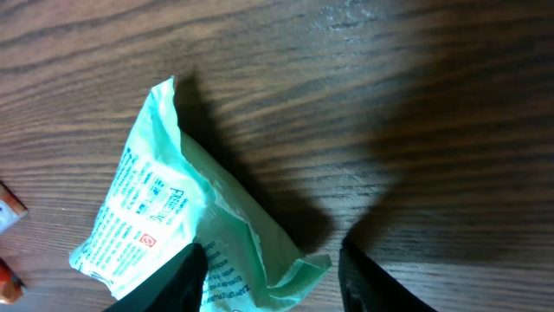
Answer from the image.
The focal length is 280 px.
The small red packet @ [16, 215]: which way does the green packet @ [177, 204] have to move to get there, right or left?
Left.
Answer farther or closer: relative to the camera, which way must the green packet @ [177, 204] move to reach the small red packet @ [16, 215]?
Farther.
